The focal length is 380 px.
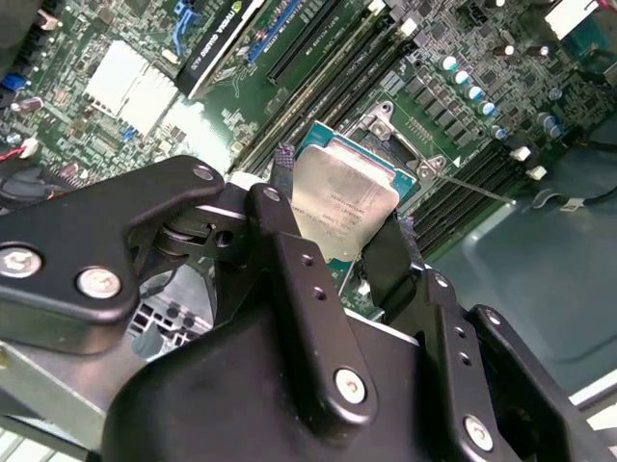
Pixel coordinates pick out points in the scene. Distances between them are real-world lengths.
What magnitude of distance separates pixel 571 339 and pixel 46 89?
13.35 inches

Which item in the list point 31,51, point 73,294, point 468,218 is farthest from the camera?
point 468,218

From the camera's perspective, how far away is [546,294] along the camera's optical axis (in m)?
0.22

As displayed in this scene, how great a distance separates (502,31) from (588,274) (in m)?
0.15

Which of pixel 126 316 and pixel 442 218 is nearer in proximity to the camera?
pixel 126 316

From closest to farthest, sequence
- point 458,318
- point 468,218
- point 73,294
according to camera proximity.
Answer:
1. point 73,294
2. point 458,318
3. point 468,218

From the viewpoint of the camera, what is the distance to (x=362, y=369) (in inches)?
2.63

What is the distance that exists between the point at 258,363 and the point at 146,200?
4.4 cm

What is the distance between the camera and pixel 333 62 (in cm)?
23.7

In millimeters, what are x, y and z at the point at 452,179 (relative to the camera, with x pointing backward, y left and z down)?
(-272, -104, -35)

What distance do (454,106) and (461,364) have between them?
0.21 m

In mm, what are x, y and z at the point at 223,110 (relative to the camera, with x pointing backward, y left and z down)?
(-252, 55, -78)

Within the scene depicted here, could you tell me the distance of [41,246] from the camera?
0.201 ft

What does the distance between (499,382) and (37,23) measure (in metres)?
0.29

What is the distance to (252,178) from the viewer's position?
0.13m

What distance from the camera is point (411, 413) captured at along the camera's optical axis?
2.86 inches

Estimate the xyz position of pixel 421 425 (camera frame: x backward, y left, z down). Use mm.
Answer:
(-71, -22, 37)

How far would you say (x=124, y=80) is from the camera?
9.15 inches

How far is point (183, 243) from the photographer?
0.10 m

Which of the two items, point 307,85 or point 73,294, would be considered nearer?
point 73,294

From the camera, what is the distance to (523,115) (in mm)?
256

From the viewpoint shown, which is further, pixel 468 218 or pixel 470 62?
pixel 468 218

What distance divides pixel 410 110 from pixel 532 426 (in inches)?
8.21
